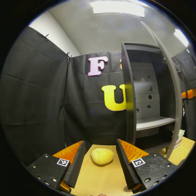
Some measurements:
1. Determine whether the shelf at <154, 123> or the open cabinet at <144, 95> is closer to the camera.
The shelf.
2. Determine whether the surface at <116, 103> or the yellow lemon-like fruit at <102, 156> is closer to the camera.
The yellow lemon-like fruit at <102, 156>.
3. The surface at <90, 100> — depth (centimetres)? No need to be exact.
Roughly 97 centimetres.
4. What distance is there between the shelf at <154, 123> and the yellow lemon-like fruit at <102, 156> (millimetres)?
Roughly 459 millimetres.
